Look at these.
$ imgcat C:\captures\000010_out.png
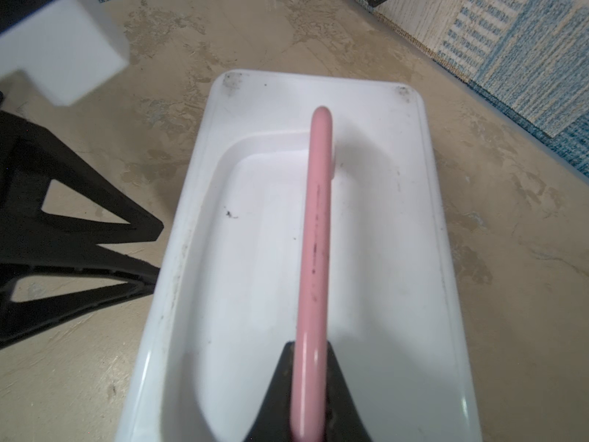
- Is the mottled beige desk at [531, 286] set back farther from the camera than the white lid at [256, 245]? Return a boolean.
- True
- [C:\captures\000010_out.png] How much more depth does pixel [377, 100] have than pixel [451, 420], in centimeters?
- 6.0 centimeters.
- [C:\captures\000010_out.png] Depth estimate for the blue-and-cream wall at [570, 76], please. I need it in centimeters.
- 27.1 centimeters.
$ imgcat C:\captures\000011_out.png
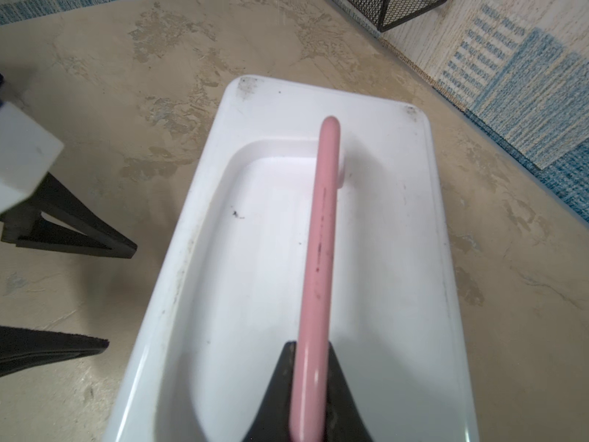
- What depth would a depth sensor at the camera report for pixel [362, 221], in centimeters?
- 12.4 centimeters.
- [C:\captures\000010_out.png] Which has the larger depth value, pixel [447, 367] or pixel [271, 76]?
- Pixel [271, 76].
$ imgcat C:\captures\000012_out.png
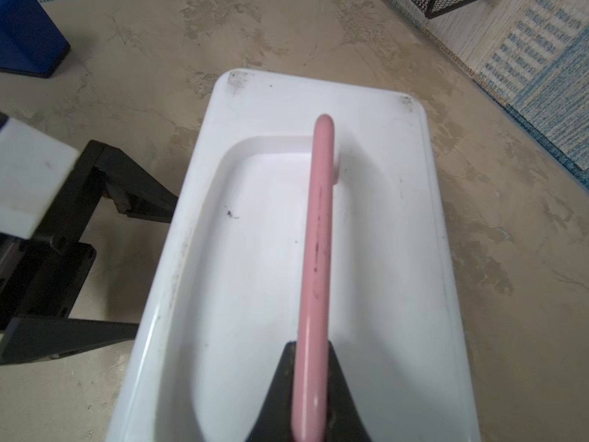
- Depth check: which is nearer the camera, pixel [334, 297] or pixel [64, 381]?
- Pixel [334, 297].
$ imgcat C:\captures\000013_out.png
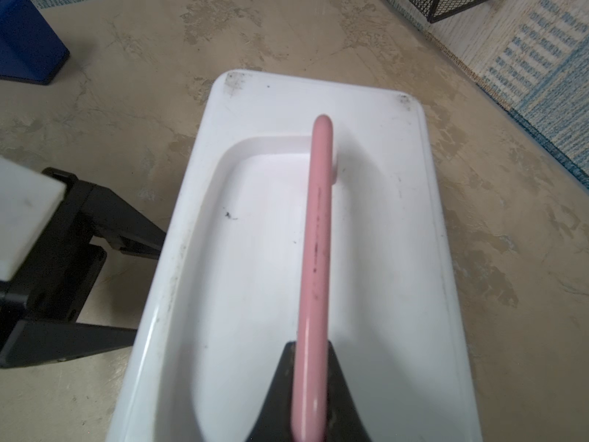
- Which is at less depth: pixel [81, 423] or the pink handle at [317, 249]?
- The pink handle at [317, 249].
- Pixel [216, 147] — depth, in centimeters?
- 13.6 centimeters.
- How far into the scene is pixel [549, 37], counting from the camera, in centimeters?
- 29.5 centimeters.
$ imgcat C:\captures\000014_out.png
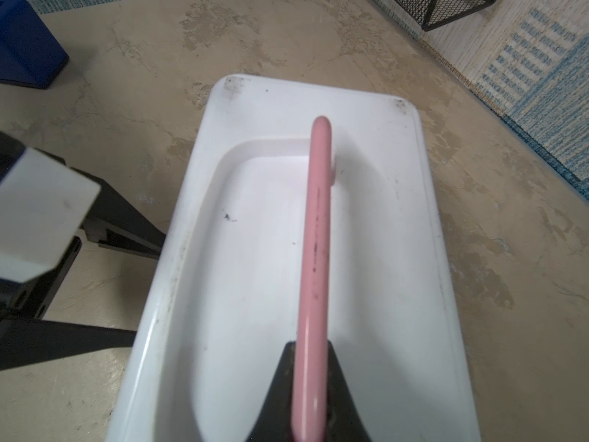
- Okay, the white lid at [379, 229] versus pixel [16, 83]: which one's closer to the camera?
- The white lid at [379, 229].
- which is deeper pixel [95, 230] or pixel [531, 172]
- Pixel [531, 172].
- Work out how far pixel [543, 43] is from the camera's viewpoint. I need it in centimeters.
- 30.1 centimeters.
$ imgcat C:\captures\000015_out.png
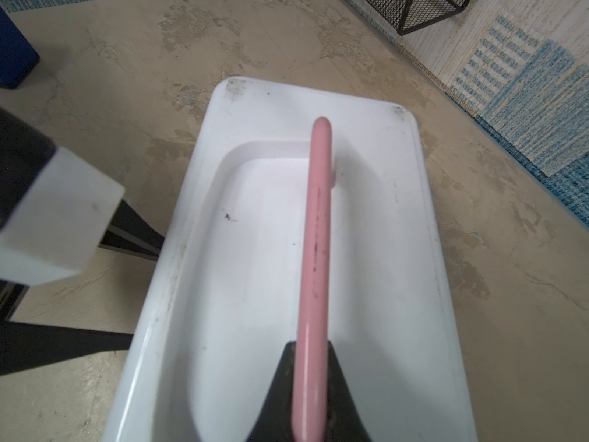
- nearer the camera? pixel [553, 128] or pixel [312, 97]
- Pixel [312, 97].
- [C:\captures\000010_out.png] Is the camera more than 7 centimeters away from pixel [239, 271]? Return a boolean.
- True
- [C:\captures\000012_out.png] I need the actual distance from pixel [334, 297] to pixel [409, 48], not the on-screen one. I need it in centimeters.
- 43.4 centimeters.
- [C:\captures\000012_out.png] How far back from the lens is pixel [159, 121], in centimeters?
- 30.5 centimeters.
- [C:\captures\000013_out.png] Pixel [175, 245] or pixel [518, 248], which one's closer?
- Pixel [175, 245].
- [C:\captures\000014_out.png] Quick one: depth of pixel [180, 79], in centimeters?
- 34.3 centimeters.
